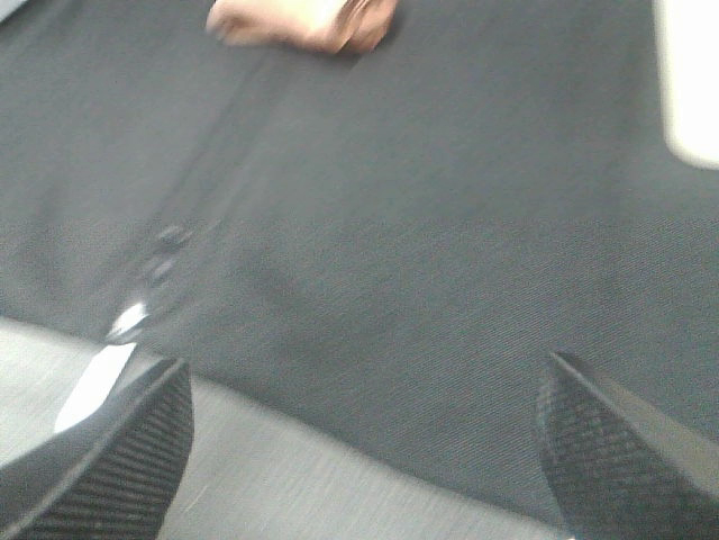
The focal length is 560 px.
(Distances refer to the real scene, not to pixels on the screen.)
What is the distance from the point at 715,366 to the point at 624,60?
0.280 meters

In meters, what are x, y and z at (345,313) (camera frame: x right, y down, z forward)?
(-0.010, 0.046, 0.409)

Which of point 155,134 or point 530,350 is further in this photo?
point 155,134

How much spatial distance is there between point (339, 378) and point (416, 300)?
7.8cm

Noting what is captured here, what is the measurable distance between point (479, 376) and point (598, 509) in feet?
0.930

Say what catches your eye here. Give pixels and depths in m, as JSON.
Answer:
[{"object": "bin", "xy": [688, 79], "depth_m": 0.468}]

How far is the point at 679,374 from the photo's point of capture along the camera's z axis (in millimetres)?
357

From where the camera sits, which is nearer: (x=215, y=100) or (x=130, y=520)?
(x=130, y=520)

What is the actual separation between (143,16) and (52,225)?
0.280 m

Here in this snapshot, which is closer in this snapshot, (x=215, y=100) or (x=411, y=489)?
(x=411, y=489)

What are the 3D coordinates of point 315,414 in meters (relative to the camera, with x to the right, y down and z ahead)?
(-0.030, 0.109, 0.374)

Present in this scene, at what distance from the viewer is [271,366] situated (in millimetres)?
395

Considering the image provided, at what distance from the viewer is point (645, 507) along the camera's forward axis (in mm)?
80

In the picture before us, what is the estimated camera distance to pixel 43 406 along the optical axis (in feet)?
1.304

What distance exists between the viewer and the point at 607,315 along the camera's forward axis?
38.3 centimetres

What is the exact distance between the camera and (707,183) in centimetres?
42.2

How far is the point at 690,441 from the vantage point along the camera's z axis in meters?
0.082

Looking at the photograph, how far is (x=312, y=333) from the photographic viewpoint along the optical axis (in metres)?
0.404
